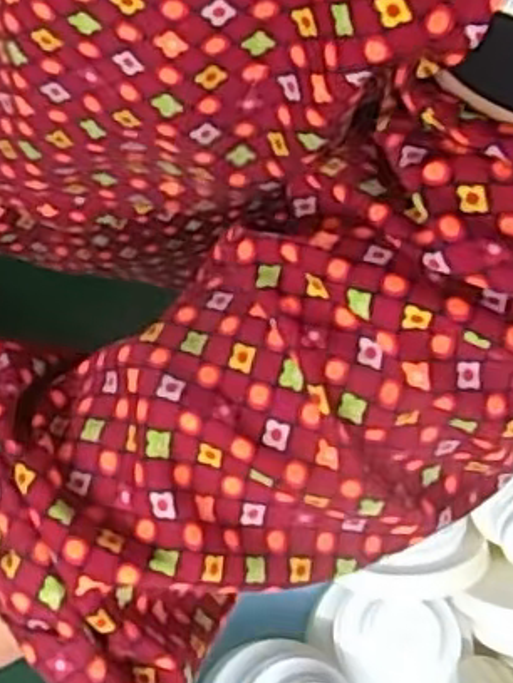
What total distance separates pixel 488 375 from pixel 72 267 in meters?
0.298

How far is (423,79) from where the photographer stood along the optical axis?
25.1cm

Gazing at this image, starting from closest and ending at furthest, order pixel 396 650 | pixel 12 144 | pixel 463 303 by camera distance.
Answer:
pixel 463 303 < pixel 12 144 < pixel 396 650

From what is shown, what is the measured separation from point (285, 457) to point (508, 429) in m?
0.060

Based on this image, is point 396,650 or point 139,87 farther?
point 396,650

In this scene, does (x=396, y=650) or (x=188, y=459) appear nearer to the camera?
(x=188, y=459)

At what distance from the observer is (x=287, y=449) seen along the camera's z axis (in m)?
0.262

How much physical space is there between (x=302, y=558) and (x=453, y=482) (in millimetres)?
52

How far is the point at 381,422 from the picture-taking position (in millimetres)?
257

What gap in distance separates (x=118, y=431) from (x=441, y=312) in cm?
9.8

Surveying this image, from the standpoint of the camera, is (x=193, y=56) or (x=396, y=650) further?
(x=396, y=650)

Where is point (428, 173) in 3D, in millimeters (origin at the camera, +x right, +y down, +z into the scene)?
(43, -42, 243)

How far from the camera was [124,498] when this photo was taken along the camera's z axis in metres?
0.269

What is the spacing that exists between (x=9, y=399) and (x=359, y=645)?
250 millimetres

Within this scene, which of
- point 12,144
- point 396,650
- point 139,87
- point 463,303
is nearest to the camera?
point 463,303

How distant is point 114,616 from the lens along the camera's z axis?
0.268 metres

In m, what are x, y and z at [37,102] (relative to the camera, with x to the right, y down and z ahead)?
(-0.066, -0.072, 0.286)

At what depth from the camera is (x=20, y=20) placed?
0.843 feet

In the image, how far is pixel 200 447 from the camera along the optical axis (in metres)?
0.265

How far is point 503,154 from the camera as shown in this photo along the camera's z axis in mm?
230

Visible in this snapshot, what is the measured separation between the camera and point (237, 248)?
0.273m

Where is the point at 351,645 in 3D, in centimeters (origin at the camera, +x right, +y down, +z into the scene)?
(4.5, 14.5, 46.1)

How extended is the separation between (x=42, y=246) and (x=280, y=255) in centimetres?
24.9
